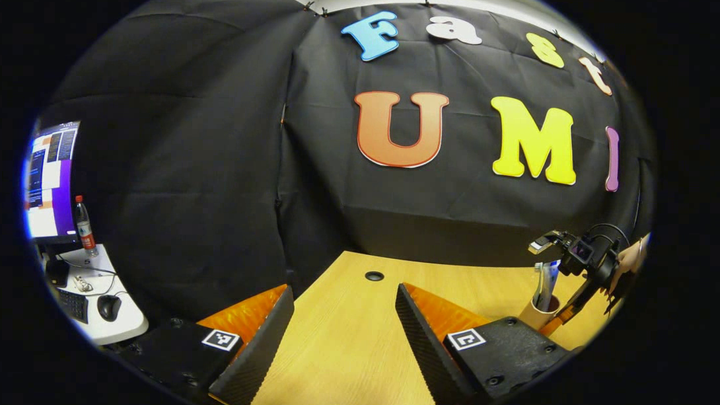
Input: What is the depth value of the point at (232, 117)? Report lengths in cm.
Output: 52.1 cm.
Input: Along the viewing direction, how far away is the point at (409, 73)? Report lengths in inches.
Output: 22.8 in.
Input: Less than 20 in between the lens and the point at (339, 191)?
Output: No.
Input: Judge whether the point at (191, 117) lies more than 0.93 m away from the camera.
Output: No.
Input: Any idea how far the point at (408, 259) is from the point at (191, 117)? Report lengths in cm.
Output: 84.8 cm.
